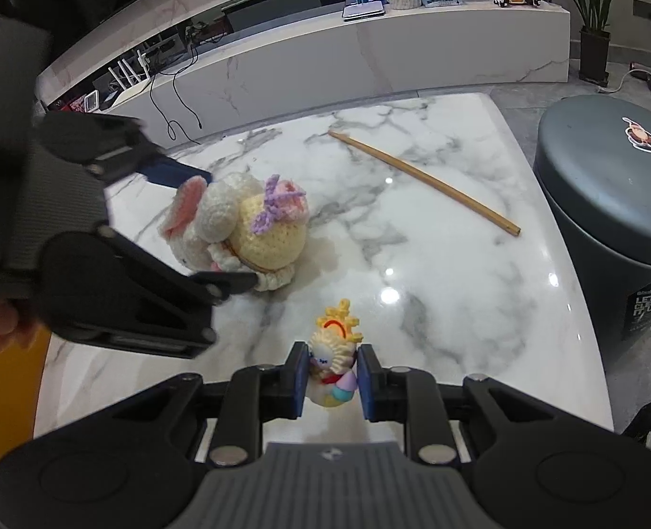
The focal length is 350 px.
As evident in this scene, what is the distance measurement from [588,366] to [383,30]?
118.6 centimetres

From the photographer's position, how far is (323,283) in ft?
0.810

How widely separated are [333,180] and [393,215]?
0.074 m

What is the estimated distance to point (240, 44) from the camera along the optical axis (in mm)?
1169

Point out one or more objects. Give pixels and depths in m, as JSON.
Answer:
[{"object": "wooden stick", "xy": [425, 178], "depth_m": 0.276}, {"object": "small yellow-crowned figurine", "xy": [333, 352], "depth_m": 0.140}, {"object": "desk", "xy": [459, 281], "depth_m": 0.217}, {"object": "dark grey round bin", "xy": [625, 186], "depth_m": 0.223}, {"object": "bunny doll", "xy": [240, 229], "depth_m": 0.214}]

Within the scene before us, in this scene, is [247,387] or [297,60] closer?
[247,387]

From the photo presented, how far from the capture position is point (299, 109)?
4.175 feet

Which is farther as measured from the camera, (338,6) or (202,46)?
(202,46)

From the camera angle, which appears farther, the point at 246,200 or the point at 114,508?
the point at 246,200

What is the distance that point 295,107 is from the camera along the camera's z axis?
126.2 cm

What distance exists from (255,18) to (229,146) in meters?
1.194

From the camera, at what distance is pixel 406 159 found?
0.304 m

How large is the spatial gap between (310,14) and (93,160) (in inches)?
55.24

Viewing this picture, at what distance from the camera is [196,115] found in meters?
1.298

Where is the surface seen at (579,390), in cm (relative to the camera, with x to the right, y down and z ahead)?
(14.1, 7.0, 15.1)

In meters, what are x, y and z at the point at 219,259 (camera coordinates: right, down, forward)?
(-0.068, -0.004, 0.222)

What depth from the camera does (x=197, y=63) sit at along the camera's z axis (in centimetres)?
117.9

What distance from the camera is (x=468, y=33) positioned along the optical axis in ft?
3.116
